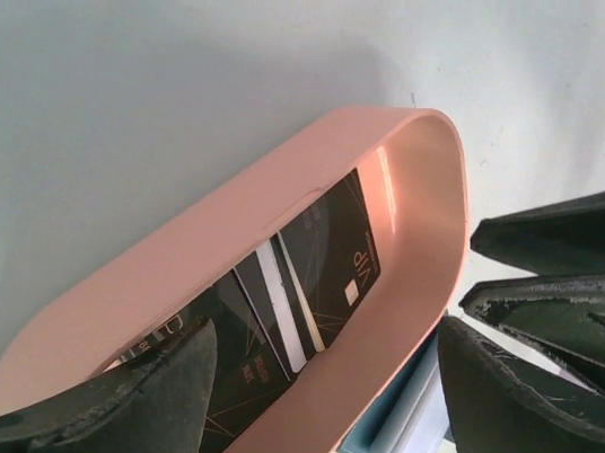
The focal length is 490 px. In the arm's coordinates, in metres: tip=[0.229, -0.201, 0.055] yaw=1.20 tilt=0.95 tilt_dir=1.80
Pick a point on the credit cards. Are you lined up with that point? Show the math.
Credit cards: at (301, 305)
Spot straight below the gripper: (243, 294)
Error right in the image ≈ 0.029 m
Error up in the image ≈ -0.016 m
Image right, in the arm's axes = (cos(yaw), sin(yaw)) = (cos(1.20), sin(1.20)) = (0.362, 0.932)
Image up, in the arm's axes = (-sin(yaw), cos(yaw)) = (-0.932, 0.362)
Move = error right · image right + error up · image up = 0.029 · (0.362, 0.932) + (-0.016) · (-0.932, 0.362) = (0.025, 0.021) m
Goal = tip + move = (0.229, -0.201) + (0.025, 0.021) = (0.254, -0.180) m
Length of the move = √(0.025² + 0.021²) = 0.033 m
Lined up (within 0.02 m)? 0.033 ≥ 0.02, so no
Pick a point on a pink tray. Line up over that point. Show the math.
Pink tray: at (190, 259)
Spot straight below the gripper: (243, 294)
Error right in the image ≈ -0.034 m
Error up in the image ≈ 0.029 m
Image right, in the arm's axes = (cos(yaw), sin(yaw)) = (cos(1.20), sin(1.20)) = (0.362, 0.932)
Image up, in the arm's axes = (-sin(yaw), cos(yaw)) = (-0.932, 0.362)
Move = error right · image right + error up · image up = -0.034 · (0.362, 0.932) + 0.029 · (-0.932, 0.362) = (-0.039, -0.021) m
Goal = tip + move = (0.229, -0.201) + (-0.039, -0.021) = (0.190, -0.222) m
Length of the move = √((-0.039)² + (-0.021)²) = 0.044 m
Lined up already (within 0.02 m)? 0.044 ≥ 0.02, so no
